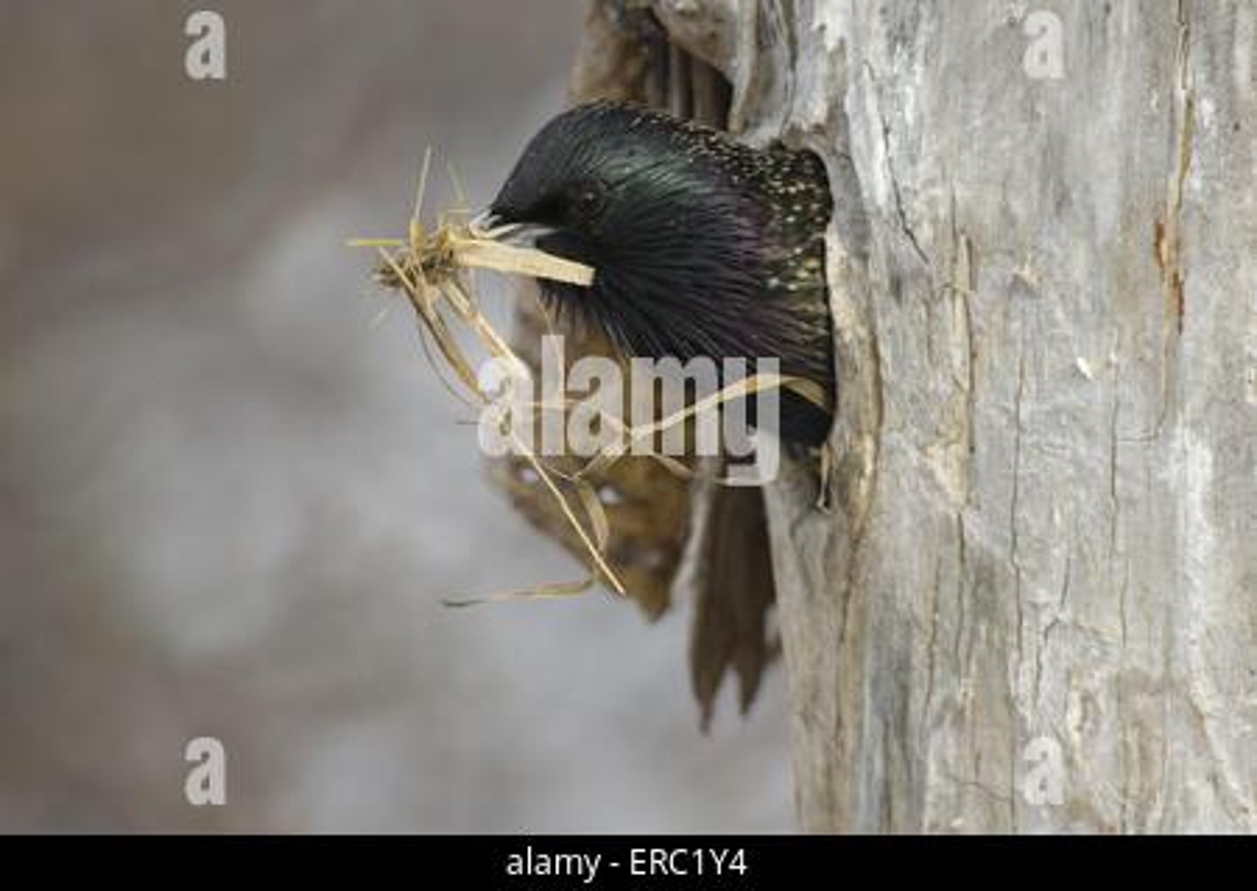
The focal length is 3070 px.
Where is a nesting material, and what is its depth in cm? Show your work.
Pixel: (456, 294)
Opposite edges: (412, 216), (624, 590)
Span in pixels = √((624 − 412)² + (590 − 216)²) = 430 px
Real span ≈ 9.0 cm
Distance = focal length × real span / span in pixels = 3070 × 9.0 / 430 = 64.3 cm
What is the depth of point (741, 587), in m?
0.780
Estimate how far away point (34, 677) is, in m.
0.951
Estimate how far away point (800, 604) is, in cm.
69.8
